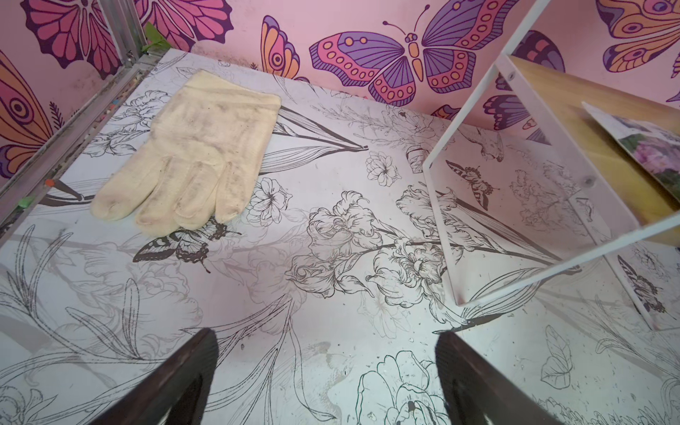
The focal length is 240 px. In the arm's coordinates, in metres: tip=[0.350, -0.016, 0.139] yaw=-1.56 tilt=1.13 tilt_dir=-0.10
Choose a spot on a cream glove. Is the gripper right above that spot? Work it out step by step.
Cream glove: at (191, 154)
Where the gripper would land: (293, 373)
Offset right in the image ≈ -0.137 m
Offset up in the image ≈ 0.196 m
Image right, in the arm's axes = (cos(yaw), sin(yaw)) = (cos(-1.56), sin(-1.56)) = (0.011, -1.000)
Image up, in the arm's axes = (-sin(yaw), cos(yaw)) = (1.000, 0.011)
Move = offset right × image right + offset up × image up = -0.137 × (0.011, -1.000) + 0.196 × (1.000, 0.011) = (0.194, 0.139) m
New position = tip + move = (0.350, -0.016) + (0.194, 0.139) = (0.544, 0.123) m
Distance to move = √(0.194² + 0.139²) = 0.239 m
Lined up (within 0.02 m)? 0.239 ≥ 0.02, so no
